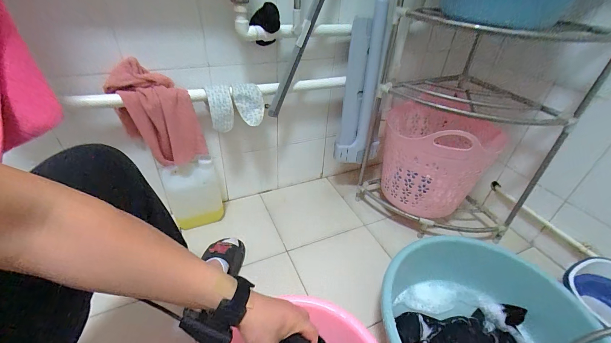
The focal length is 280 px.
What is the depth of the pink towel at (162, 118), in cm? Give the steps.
Edge pixels: (126, 57), (186, 163)
True span ≈ 32.5 cm
Span in the image = √((186 − 126)² + (163 − 57)²) = 122 px
Depth = focal length × true span ÷ span in the image = 280 × 32.5 ÷ 122 = 74.6 cm
